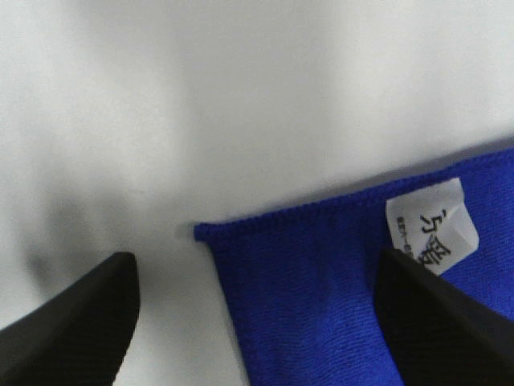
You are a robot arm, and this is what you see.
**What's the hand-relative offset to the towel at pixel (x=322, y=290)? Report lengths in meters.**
Right 0.020m; down 0.003m; back 0.001m.

